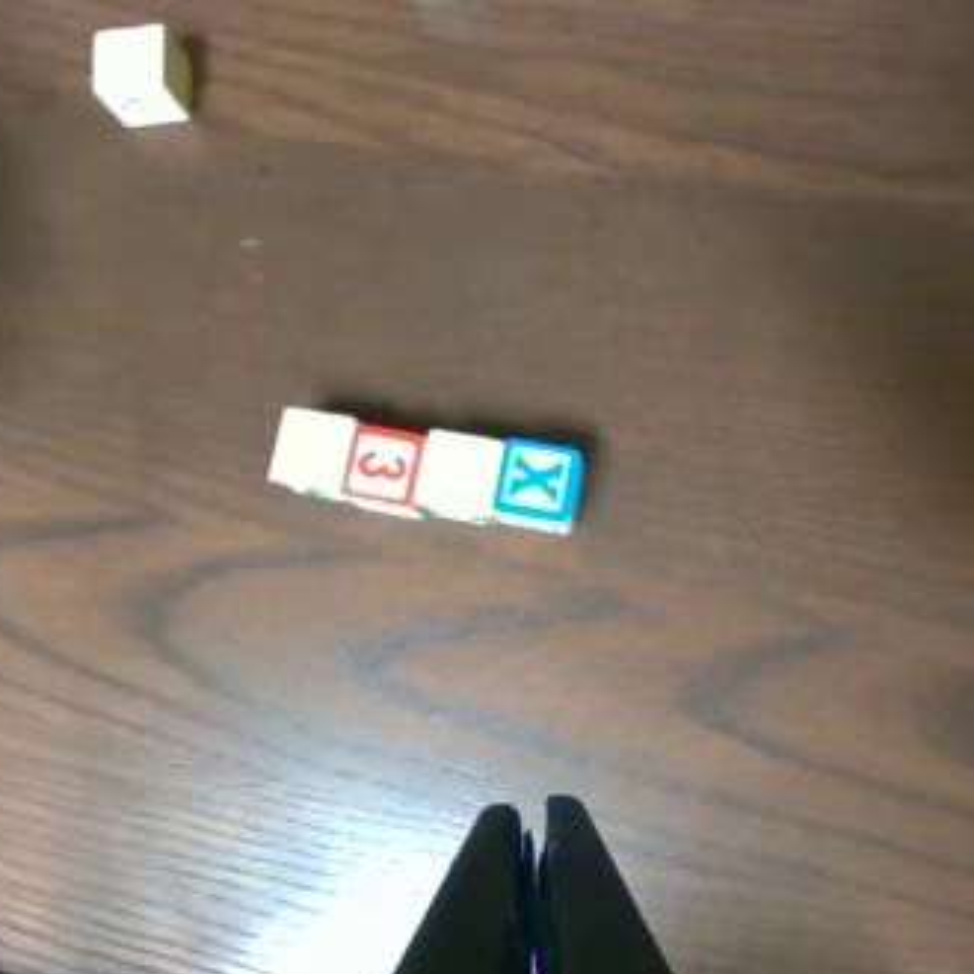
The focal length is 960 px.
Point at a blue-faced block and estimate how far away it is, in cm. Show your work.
Pixel: (540, 484)
Opposite edges: (532, 529), (548, 445)
Size in the image = sqrt((548 - 532)^2 + (529 - 445)^2) = 86 px
Actual size: about 3.3 cm
Distance from the camera = focal length * actual size / size in the image = 960 * 3.3 / 86 = 36.8 cm
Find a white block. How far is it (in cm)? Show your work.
Pixel: (140, 72)
Opposite edges: (93, 75), (190, 75)
Size in the image = 190 - 93 = 97 px
Actual size: about 4.1 cm
Distance from the camera = focal length * actual size / size in the image = 960 * 4.1 / 97 = 40.6 cm
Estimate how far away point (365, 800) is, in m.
0.389
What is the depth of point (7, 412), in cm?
43.2
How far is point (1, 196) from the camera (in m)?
0.447
